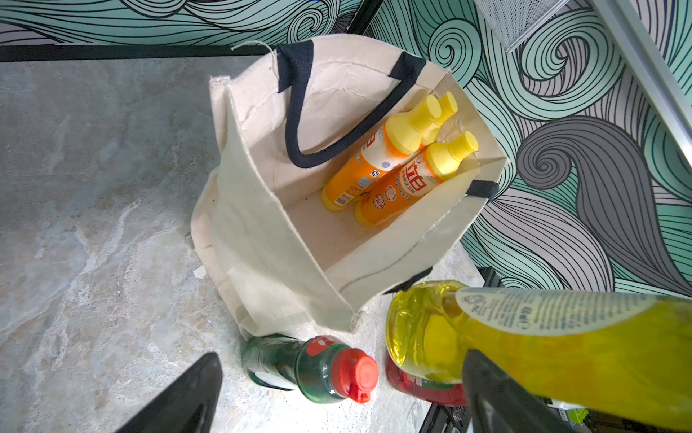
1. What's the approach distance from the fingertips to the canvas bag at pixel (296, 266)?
59 millimetres or so.
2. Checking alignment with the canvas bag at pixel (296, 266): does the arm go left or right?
Left!
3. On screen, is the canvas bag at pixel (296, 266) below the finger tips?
No.
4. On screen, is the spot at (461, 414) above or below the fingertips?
In the photo, the spot at (461, 414) is below the fingertips.
